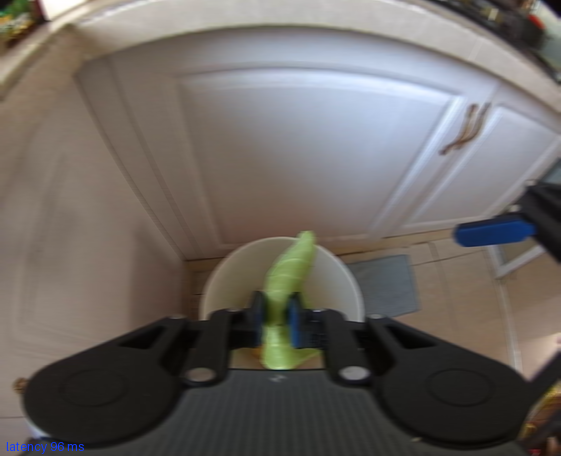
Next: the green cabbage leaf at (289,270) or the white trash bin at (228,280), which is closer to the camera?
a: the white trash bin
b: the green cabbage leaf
b
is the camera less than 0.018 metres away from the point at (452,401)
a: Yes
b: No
b
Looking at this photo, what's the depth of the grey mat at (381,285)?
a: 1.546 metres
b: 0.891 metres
b
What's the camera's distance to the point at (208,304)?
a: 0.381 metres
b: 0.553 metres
a
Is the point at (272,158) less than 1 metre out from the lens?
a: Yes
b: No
a
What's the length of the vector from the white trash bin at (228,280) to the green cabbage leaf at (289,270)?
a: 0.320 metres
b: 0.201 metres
a
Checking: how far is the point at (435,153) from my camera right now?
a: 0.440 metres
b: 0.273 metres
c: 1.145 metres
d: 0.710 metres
a
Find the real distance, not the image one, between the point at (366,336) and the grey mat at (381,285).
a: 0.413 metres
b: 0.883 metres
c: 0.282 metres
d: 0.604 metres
b
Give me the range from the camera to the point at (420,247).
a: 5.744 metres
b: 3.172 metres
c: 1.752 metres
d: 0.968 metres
d
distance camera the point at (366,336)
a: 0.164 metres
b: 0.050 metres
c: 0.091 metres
c
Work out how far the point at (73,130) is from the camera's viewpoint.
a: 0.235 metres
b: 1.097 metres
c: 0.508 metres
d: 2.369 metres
a
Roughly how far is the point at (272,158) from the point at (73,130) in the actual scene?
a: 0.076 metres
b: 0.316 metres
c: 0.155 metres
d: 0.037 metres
b
